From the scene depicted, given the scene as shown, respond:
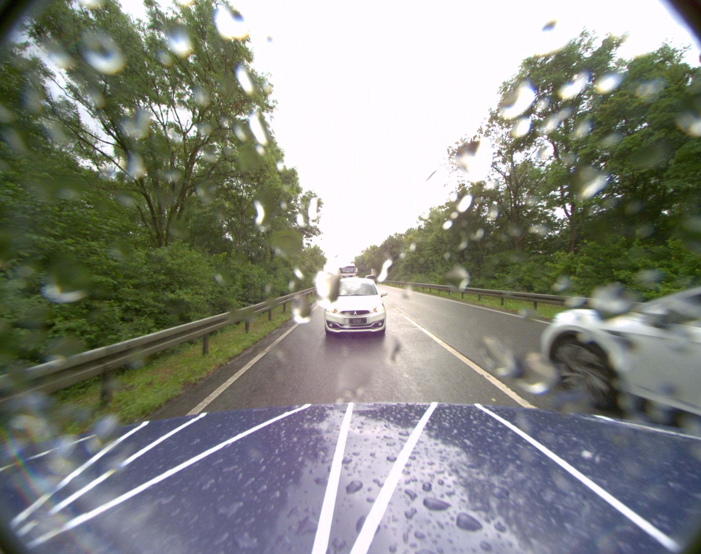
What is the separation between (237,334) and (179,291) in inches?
82.2

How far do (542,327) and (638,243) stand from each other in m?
5.66

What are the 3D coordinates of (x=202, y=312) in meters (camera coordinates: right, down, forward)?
(-4.01, 0.86, 6.61)

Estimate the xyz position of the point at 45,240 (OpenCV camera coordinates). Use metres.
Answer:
(-5.65, -0.73, 4.54)

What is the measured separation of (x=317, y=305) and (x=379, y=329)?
853cm

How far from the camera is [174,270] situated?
6.48m

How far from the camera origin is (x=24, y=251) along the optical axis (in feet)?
14.2

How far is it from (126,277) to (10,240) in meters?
1.83

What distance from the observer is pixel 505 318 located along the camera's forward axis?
9106mm

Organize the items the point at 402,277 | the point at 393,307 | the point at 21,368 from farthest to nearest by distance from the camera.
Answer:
the point at 402,277, the point at 393,307, the point at 21,368

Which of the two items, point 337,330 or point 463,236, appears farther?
point 463,236

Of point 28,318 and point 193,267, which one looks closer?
point 28,318

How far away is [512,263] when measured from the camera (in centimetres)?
1603

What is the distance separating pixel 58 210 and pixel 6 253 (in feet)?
3.57

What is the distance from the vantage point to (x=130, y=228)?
7.13 metres

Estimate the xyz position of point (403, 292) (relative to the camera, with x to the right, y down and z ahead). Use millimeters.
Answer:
(5004, 1185, 23947)

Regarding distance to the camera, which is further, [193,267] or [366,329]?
[193,267]

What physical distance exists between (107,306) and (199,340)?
7.72 feet

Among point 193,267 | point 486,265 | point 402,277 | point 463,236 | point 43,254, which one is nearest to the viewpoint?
point 43,254

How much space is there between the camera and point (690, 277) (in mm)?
7121

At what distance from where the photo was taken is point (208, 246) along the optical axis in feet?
54.1

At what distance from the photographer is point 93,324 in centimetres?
461

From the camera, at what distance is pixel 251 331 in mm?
8034
